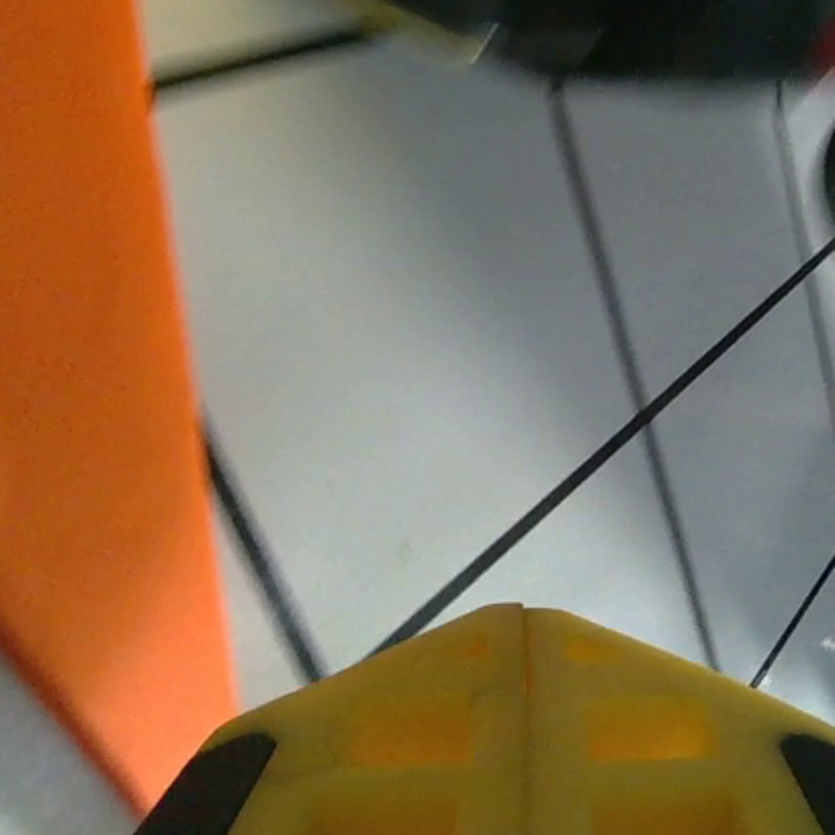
Measured along the approach axis, the fingertips are short of the orange strip at column 27, row 436 by 1.9 centimetres.
Getting the TCP in line with the orange strip at column 27, row 436 takes 6.3 centimetres to the left and 1.7 centimetres up.
